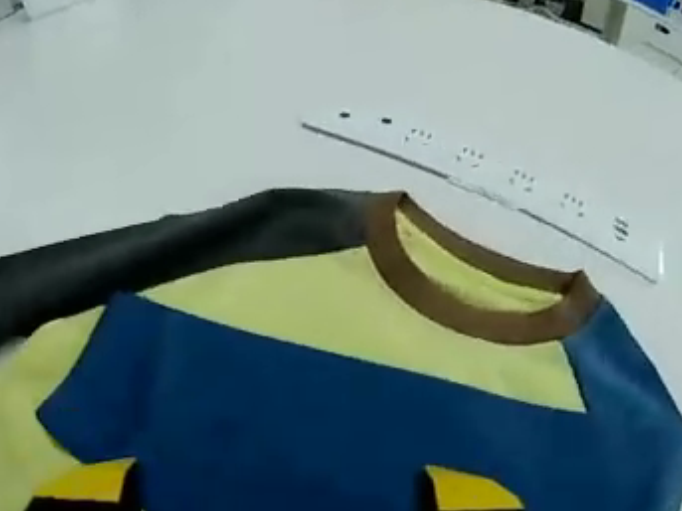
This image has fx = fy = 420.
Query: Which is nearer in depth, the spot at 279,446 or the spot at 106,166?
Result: the spot at 279,446
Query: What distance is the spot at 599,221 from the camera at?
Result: 26.1 cm
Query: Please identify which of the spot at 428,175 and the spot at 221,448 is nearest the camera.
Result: the spot at 221,448
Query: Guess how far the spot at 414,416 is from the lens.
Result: 16.8 cm
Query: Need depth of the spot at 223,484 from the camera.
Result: 14.4 cm
